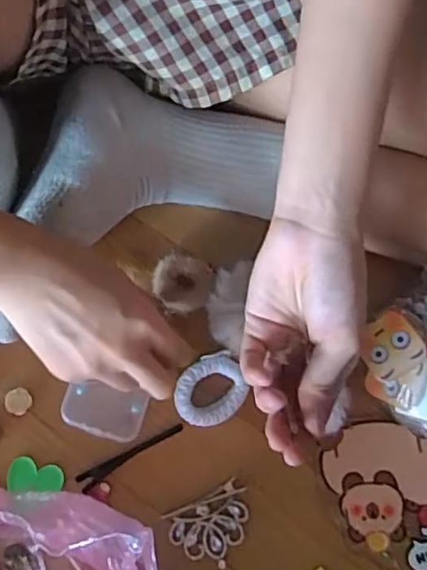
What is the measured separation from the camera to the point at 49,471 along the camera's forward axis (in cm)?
37.6

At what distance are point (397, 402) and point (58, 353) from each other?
0.752ft

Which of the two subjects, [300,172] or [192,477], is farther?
[192,477]

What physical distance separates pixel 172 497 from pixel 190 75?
285mm

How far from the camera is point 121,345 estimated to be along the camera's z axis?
32.3 cm

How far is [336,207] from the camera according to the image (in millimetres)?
318

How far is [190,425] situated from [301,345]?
0.10m

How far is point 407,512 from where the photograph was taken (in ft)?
1.31

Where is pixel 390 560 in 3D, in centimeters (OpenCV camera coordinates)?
(11.3, 17.7, 38.9)

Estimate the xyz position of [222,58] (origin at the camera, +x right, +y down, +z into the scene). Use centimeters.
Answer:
(0.6, -15.5, 37.9)

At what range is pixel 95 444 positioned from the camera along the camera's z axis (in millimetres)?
387

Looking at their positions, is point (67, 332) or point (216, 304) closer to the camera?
point (67, 332)

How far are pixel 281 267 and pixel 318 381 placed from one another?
0.218 feet

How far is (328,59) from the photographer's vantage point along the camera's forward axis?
1.019 feet

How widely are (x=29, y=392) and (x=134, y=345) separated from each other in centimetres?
11.3

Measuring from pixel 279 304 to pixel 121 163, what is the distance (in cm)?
15.8

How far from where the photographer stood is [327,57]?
1.019 feet

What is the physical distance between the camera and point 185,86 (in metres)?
0.39

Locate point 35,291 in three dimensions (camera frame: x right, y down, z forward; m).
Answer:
(-0.101, 0.003, 0.311)

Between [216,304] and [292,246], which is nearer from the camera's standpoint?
[292,246]

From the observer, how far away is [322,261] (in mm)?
317
